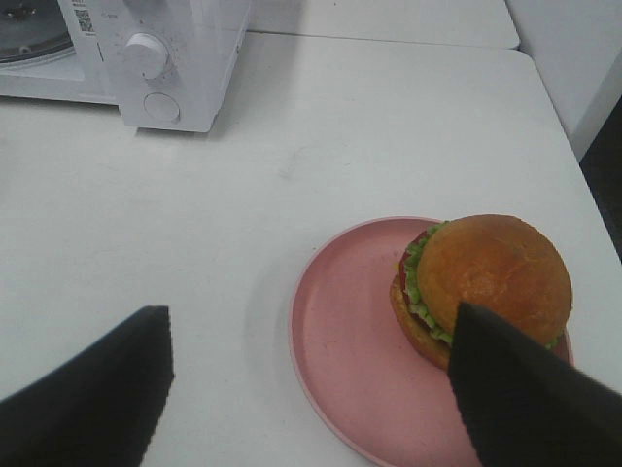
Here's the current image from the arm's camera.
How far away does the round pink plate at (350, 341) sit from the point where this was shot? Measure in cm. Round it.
around 38 centimeters
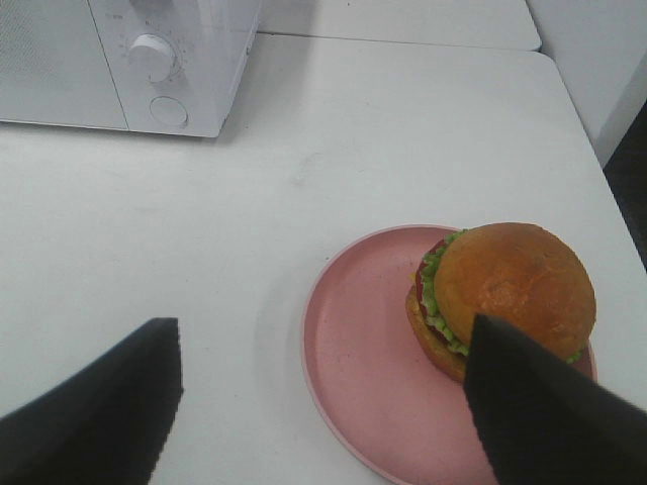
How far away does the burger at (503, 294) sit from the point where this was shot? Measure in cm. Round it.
around 30 centimeters
